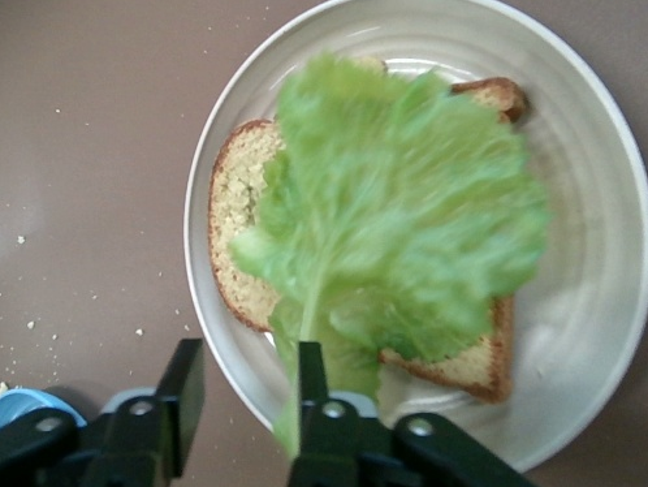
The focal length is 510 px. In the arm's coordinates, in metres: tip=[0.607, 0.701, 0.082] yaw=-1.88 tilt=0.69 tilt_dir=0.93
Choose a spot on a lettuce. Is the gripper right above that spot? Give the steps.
Lettuce: pixel (404, 215)
Going straight down, the gripper lands at: (374, 330)
Error right in the picture ~ 0.044 m
Error up in the picture ~ 0.050 m
Picture right, in the arm's axes = (cos(yaw), sin(yaw)) = (cos(-1.88), sin(-1.88)) = (-0.304, -0.953)
Picture up, in the arm's axes = (-sin(yaw), cos(yaw)) = (0.953, -0.304)
Move = error right * picture right + error up * picture up = 0.044 * (-0.304, -0.953) + 0.050 * (0.953, -0.304) = (0.034, -0.057) m
Target = tip + move = (0.607, 0.701) + (0.034, -0.057) = (0.641, 0.644) m
Distance to move = sqrt(0.034**2 + (-0.057)**2) = 0.066 m
Lined up (within 0.02 m)? 0.066 >= 0.02, so no
